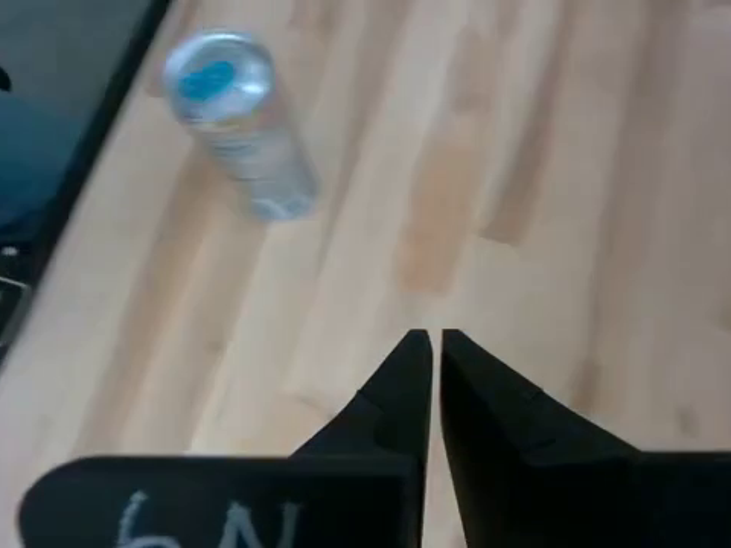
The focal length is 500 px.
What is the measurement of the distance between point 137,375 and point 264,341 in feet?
0.286

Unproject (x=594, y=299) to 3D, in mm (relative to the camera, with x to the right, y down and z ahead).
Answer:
(158, 17, 331)

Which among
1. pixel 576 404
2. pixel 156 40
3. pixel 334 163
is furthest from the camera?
pixel 156 40

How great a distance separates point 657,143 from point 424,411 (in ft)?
1.232

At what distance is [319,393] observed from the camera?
0.328m

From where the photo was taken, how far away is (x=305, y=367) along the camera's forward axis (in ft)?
1.092

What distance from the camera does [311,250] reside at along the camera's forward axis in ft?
1.157

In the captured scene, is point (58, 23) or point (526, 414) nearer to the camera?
point (526, 414)

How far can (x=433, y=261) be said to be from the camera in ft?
1.133

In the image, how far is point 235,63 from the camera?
237 mm

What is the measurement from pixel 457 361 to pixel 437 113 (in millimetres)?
322

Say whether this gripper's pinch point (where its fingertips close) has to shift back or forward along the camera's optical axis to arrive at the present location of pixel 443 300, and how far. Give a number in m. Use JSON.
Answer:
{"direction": "forward", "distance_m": 0.230}

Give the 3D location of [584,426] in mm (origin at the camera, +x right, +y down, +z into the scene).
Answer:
(28, 20, 62)

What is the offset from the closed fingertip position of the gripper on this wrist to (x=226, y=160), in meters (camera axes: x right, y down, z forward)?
(-0.090, -0.079, 0.159)

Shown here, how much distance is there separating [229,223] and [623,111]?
1.010 feet

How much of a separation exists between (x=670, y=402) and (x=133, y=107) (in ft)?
1.453

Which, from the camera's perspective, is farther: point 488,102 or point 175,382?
point 488,102

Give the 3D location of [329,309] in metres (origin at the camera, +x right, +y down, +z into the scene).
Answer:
(-0.024, 0.025, 0.341)

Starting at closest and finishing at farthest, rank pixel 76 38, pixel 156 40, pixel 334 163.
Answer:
pixel 334 163 < pixel 156 40 < pixel 76 38

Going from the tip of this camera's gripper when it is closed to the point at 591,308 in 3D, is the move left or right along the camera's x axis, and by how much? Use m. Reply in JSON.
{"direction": "right", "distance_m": 0.139}

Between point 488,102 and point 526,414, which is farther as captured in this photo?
point 488,102

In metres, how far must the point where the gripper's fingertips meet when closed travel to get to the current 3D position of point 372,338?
0.228

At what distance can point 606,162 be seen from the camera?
1.168ft

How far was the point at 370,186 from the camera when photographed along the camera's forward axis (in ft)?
1.189

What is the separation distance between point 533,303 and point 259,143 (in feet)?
0.675

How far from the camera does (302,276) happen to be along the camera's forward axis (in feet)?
1.143

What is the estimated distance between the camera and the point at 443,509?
306 millimetres
